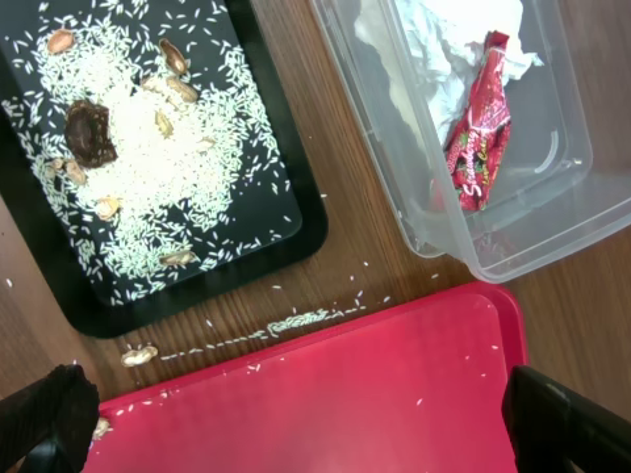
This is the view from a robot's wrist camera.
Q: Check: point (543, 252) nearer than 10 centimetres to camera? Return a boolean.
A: False
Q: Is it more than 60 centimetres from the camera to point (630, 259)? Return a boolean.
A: False
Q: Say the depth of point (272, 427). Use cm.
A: 36
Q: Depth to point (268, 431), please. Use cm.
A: 36
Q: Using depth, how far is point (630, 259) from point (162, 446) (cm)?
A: 47
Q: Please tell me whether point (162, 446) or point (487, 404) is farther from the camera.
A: point (487, 404)
